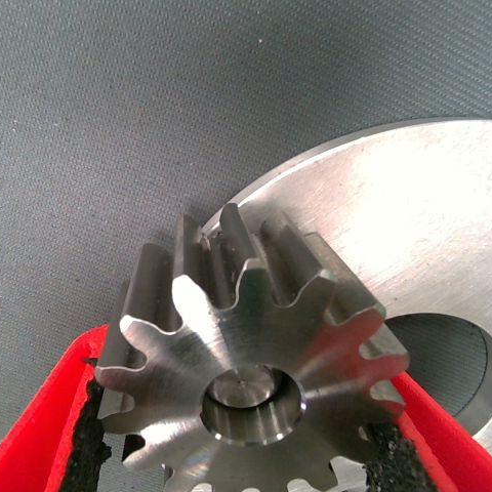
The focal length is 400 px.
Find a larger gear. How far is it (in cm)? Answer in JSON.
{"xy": [249, 361], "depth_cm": 6.4}
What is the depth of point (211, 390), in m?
0.074
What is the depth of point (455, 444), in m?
0.063
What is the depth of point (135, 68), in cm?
8.0
